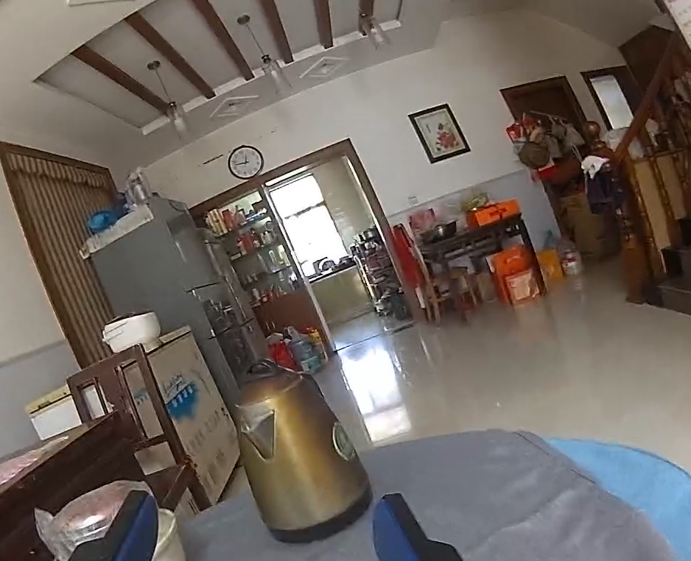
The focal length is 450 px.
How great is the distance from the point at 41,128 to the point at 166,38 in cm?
110.3

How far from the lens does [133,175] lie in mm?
2856

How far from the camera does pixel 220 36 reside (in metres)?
2.877

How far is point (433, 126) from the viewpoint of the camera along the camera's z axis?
14.605 ft

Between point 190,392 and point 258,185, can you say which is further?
point 258,185

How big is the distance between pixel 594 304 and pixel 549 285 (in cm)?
103.0

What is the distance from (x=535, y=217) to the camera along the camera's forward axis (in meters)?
4.434

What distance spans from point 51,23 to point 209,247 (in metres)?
2.372

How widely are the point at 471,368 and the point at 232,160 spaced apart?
10.407 ft

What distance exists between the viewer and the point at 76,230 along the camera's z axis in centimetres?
285.2

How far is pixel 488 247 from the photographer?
13.062 feet

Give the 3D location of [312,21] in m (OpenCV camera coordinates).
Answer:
(-0.157, -2.151, 3.297)

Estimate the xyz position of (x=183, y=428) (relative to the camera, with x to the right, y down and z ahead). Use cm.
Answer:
(-76.2, 69.1, 195.8)

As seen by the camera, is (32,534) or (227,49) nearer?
(32,534)

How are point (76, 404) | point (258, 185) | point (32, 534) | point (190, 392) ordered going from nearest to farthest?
1. point (32, 534)
2. point (76, 404)
3. point (190, 392)
4. point (258, 185)

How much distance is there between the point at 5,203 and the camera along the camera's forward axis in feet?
6.994

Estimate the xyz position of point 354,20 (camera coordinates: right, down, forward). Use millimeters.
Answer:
(188, -2310, 3546)

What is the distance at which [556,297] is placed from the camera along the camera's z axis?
11.585 ft

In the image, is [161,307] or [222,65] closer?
[161,307]

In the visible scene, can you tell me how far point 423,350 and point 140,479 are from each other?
2.818m

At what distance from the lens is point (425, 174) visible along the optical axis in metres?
4.489

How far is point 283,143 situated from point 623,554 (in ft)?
15.030

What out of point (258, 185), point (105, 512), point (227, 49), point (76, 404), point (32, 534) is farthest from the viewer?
point (258, 185)
